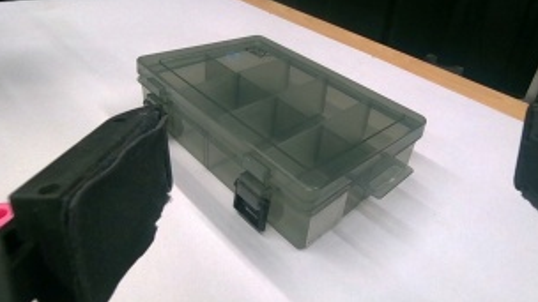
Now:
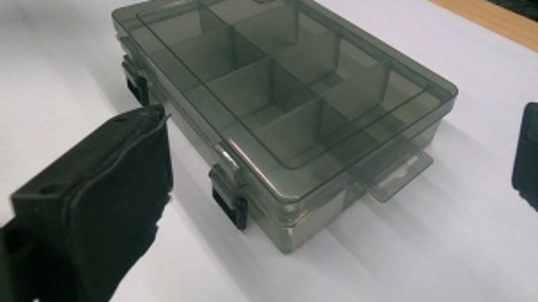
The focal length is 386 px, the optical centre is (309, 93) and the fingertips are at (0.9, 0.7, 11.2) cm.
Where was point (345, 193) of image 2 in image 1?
[347, 195]
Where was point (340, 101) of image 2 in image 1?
[335, 127]
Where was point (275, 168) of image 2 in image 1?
[296, 169]
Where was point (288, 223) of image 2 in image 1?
[309, 212]
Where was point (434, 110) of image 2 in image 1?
[406, 135]
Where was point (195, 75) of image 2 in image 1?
[220, 105]
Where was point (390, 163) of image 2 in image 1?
[380, 171]
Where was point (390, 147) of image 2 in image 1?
[378, 159]
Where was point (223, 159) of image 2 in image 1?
[253, 165]
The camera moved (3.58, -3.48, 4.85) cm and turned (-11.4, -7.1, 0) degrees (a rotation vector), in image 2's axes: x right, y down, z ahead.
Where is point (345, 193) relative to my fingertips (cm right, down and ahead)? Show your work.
Match in image 1: (347, 195)
Lens distortion: small
With the camera's turn undone = (347, 195) rotated by (11.4, 7.1, 0) degrees = (394, 117)
Parallax in y = 117 - 193 = -76 px
Pixels from centre = 117 - 93 = 24 px
Depth = (focal length * move down - pixels from centre * move ahead) / parallax = (386 * (-3.48) - 24 * 4.85) / (-76) = (-1343.28 - 116.4) / (-76) = -1459.68 / (-76) = 19.2 cm
Right of the camera = (x - centre x) * depth / focal length = (345 - 309) * 19.2 / 386 = 1.8 cm
Down from the camera = (y - centre y) * depth / focal length = (193 - 93) * 19.2 / 386 = 5.0 cm
Offset = (right, down, depth) - fingertips = (1.8, 5.0, 19.2) - (0.9, 0.7, 11.2) = (0.9, 4.3, 8.0) cm
Would closing now pinch that exact spot? no
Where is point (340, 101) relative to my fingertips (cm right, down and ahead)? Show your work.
Match in image 1: (335, 127)
Lens distortion: small
With the camera's turn undone = (335, 127) rotated by (11.4, 7.1, 0) degrees = (384, 50)
Parallax in y = 50 - 101 = -51 px
Pixels from centre = 50 - 93 = -43 px
Depth = (focal length * move down - pixels from centre * move ahead) / parallax = (386 * (-3.48) - (-43) * 4.85) / (-51) = (-1343.28 - (-208.55)) / (-51) = -1134.73 / (-51) = 22.2 cm
Right of the camera = (x - centre x) * depth / focal length = (340 - 309) * 22.2 / 386 = 1.8 cm
Down from the camera = (y - centre y) * depth / focal length = (101 - 93) * 22.2 / 386 = 0.5 cm
Offset = (right, down, depth) - fingertips = (1.8, 0.5, 22.2) - (0.9, 0.7, 11.2) = (0.9, -0.2, 11.0) cm
Would closing now pinch that exact spot? no
